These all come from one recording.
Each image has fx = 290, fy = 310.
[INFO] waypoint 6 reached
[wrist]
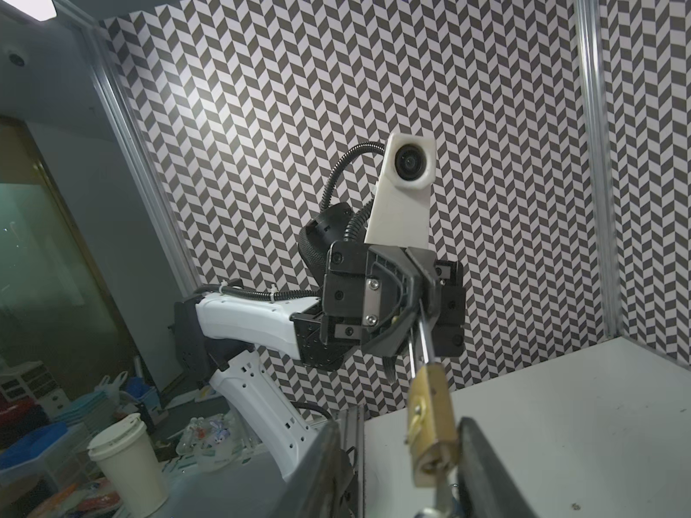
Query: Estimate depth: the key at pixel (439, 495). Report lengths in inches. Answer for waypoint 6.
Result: Around 2.2 in
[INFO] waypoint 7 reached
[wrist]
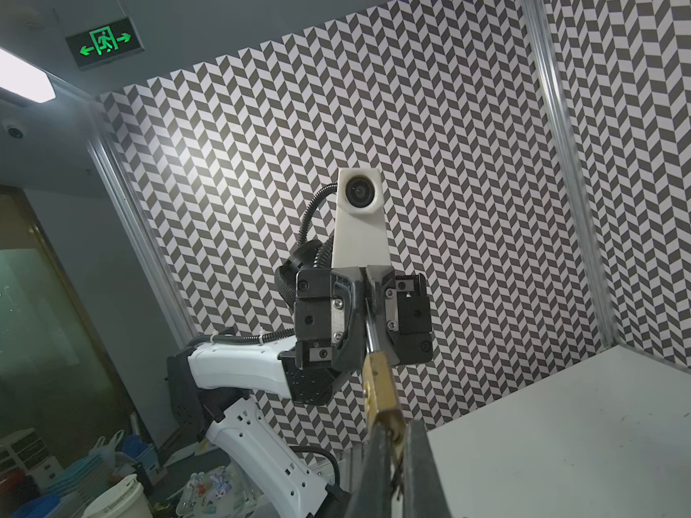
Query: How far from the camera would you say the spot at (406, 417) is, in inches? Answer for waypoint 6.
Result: Around 25.2 in
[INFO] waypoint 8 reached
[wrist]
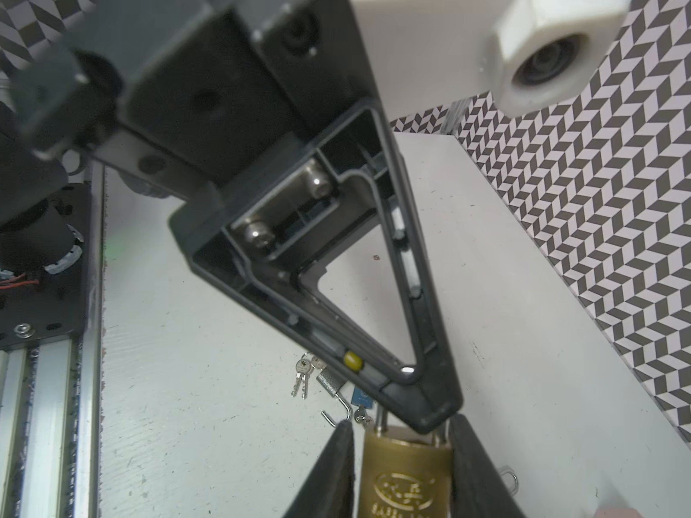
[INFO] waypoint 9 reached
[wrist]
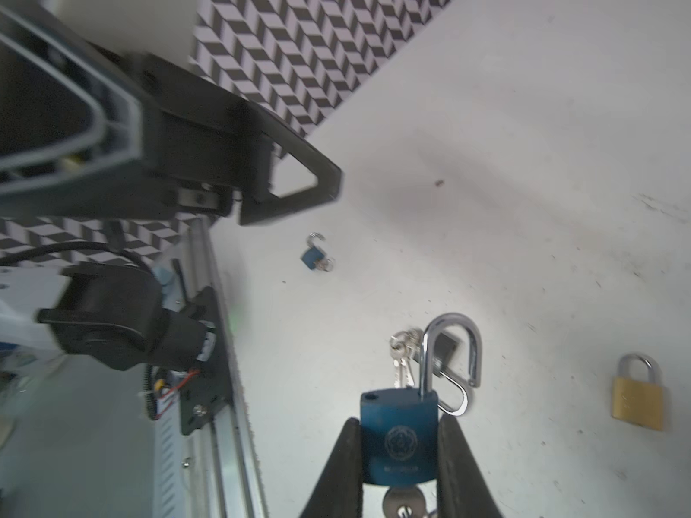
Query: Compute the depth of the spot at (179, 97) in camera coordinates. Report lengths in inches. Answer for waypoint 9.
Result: Around 6.2 in
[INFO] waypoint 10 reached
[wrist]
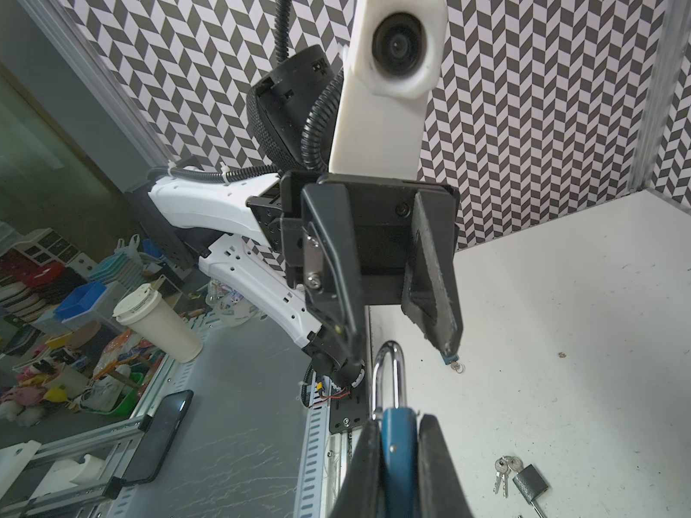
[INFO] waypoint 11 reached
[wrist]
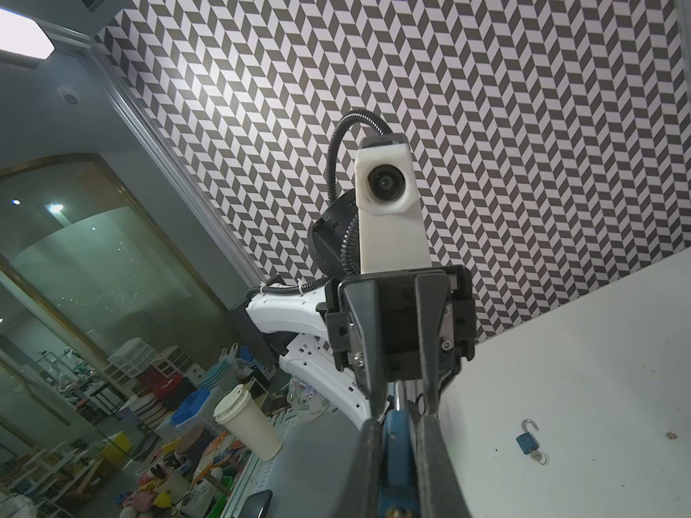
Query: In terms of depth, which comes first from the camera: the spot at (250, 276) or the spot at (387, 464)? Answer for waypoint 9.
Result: The spot at (387, 464)
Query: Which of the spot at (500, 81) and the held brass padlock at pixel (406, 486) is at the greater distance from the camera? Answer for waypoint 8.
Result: The spot at (500, 81)
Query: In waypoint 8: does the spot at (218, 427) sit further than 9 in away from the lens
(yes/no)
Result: Yes
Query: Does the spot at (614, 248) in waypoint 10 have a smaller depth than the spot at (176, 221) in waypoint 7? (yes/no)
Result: Yes
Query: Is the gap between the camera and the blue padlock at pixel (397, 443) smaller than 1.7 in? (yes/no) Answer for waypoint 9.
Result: No
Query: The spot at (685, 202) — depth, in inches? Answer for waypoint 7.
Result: Around 17.0 in
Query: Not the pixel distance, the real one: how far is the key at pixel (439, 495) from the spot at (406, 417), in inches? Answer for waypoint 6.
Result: Around 26.3 in
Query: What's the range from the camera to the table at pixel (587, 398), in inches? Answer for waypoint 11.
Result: Around 15.7 in
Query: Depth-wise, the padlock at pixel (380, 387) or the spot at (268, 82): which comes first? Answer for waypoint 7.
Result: The padlock at pixel (380, 387)
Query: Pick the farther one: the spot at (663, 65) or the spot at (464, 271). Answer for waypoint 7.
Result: The spot at (464, 271)
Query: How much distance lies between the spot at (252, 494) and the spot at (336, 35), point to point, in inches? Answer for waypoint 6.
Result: Around 35.6 in
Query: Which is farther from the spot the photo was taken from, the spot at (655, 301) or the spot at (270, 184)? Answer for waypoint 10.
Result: The spot at (655, 301)
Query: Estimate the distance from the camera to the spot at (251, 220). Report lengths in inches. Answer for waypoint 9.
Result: Around 7.4 in
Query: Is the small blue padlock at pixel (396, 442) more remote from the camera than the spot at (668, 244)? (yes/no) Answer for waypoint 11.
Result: No
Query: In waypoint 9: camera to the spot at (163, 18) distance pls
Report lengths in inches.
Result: Around 5.6 in
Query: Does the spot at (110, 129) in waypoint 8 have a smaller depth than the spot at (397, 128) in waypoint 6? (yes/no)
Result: Yes
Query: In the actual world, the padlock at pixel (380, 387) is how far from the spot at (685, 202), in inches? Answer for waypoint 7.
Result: Around 27.7 in
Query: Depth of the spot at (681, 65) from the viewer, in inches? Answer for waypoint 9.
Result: Around 9.4 in
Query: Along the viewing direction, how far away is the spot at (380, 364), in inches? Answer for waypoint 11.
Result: Around 5.4 in
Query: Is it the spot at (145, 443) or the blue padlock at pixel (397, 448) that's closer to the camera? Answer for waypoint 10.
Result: The blue padlock at pixel (397, 448)
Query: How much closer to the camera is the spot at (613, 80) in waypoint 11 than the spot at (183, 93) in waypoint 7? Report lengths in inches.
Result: 8.2 in
